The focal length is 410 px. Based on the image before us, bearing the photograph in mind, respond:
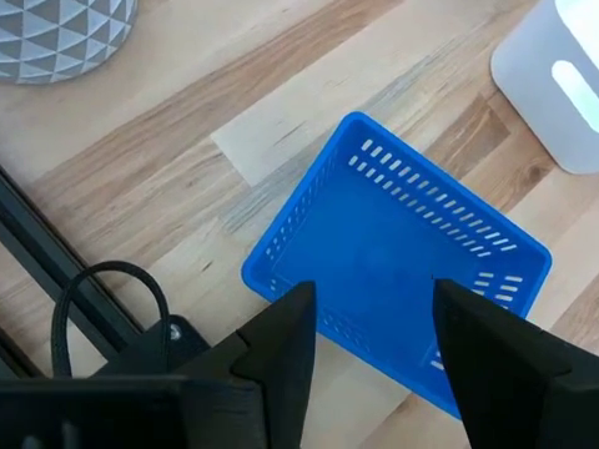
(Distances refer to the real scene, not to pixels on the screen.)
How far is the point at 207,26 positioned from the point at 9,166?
0.486ft

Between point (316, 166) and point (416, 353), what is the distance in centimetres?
15.0

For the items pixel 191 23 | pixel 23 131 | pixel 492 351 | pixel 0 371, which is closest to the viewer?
pixel 492 351

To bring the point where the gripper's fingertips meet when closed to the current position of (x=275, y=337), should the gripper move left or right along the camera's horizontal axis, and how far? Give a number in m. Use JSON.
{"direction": "left", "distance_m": 0.025}

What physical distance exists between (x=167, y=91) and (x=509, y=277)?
25.1 centimetres

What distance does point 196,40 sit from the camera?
27.4cm

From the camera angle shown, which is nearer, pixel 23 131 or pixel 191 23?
pixel 23 131

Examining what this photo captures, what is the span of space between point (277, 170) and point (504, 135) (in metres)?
0.179

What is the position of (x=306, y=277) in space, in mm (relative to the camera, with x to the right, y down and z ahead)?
(5, 35, 265)

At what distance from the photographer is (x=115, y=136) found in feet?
0.855

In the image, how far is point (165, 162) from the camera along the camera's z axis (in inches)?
10.36

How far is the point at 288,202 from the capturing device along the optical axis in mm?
211

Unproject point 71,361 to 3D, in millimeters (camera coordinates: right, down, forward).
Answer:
(-129, 78, 241)

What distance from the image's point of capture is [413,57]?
0.971 feet

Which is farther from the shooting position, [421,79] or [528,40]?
[421,79]

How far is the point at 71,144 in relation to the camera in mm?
256

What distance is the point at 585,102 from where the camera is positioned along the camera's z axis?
0.839 ft

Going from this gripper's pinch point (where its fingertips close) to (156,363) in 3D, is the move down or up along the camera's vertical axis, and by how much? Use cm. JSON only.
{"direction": "down", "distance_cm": 5.5}

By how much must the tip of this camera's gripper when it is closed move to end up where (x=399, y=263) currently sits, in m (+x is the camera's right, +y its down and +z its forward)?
(0.050, 0.007, 0.168)

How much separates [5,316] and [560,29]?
1.211ft

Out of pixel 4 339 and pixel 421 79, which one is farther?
pixel 421 79

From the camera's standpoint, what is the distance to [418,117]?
0.292 meters

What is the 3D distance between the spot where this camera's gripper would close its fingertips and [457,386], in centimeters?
3.1

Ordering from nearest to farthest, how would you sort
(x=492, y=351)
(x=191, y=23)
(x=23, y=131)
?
(x=492, y=351) → (x=23, y=131) → (x=191, y=23)

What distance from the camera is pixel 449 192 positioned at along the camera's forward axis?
0.234 metres

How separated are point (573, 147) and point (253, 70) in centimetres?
23.5

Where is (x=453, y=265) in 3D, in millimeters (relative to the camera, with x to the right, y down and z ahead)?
(111, 29, 281)
